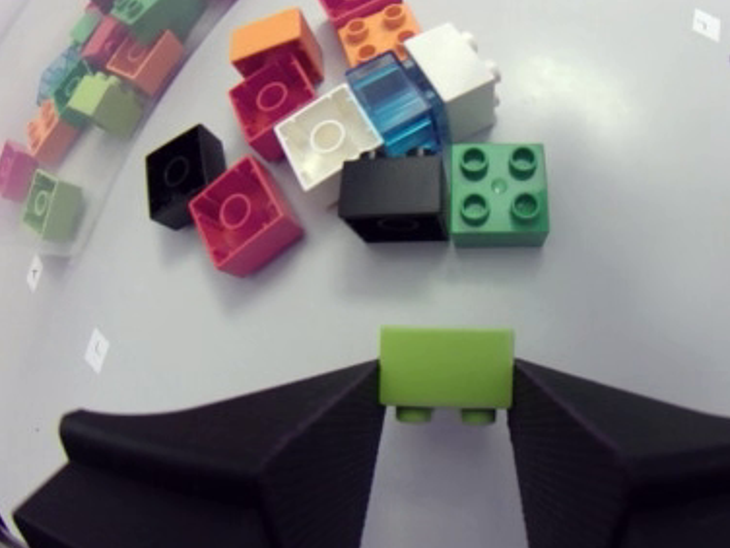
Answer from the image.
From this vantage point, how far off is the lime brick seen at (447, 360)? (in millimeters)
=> 103 mm
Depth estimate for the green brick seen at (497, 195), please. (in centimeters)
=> 13.4 cm
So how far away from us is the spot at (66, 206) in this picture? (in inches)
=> 7.2 in
